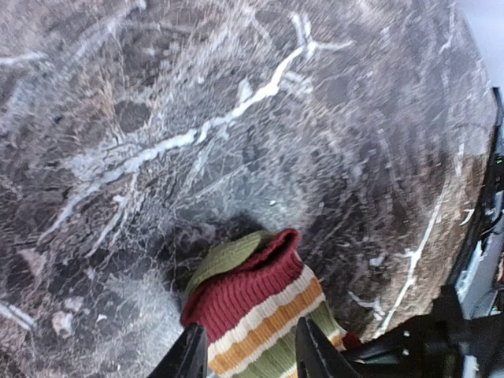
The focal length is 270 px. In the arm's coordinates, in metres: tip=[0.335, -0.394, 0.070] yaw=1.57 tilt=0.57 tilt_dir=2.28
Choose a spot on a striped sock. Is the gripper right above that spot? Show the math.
Striped sock: pixel (250, 290)
Where the gripper would land: (214, 291)
Error right in the picture ≈ 0.021 m
Error up in the picture ≈ -0.005 m
Picture right, in the arm's axes = (cos(yaw), sin(yaw)) = (cos(1.57), sin(1.57)) = (0.001, 1.000)
Picture up, in the arm's axes = (-sin(yaw), cos(yaw)) = (-1.000, 0.001)
Move = error right × picture right + error up × picture up = 0.021 × (0.001, 1.000) + (-0.005) × (-1.000, 0.001) = (0.005, 0.021) m
New position = tip + move = (0.335, -0.394) + (0.005, 0.021) = (0.340, -0.373) m
Length of the move = √(0.005² + 0.021²) = 0.022 m
Lined up (within 0.02 m)? 0.022 ≥ 0.02, so no
